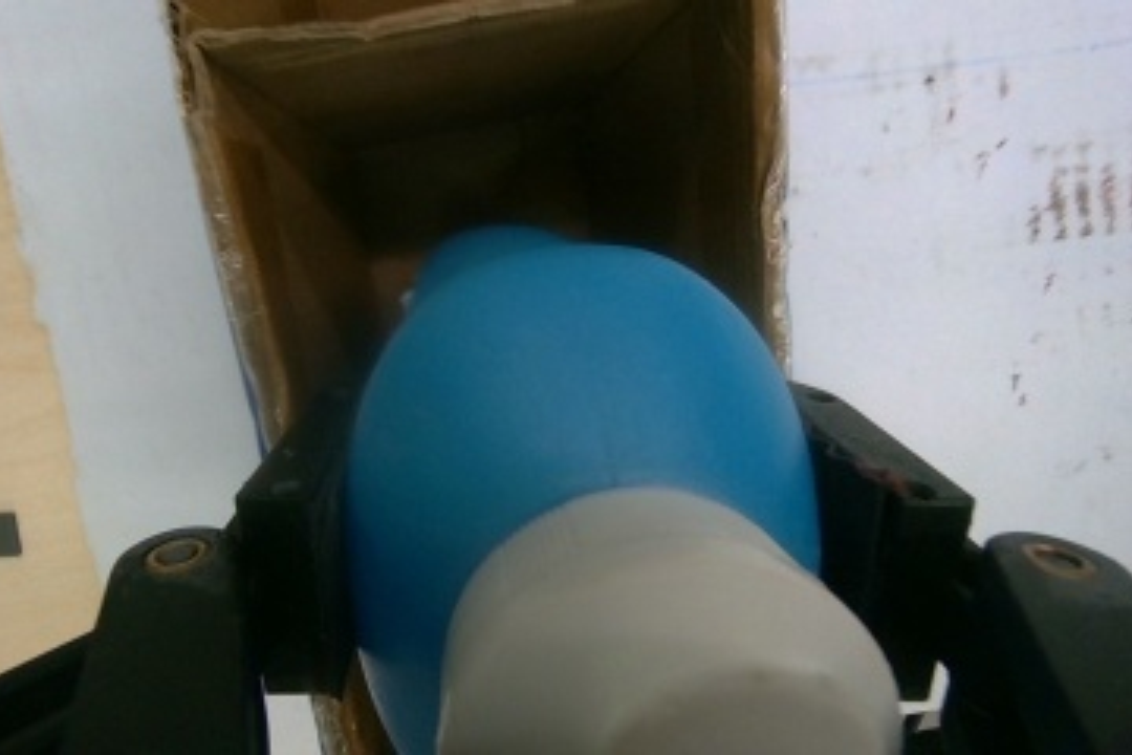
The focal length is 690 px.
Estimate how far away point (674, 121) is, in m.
0.163
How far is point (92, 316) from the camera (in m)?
0.290
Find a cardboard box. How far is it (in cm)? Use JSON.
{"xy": [570, 136], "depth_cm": 27.3}
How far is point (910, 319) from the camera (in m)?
0.295
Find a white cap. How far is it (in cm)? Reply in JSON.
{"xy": [649, 637], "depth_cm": 4.9}
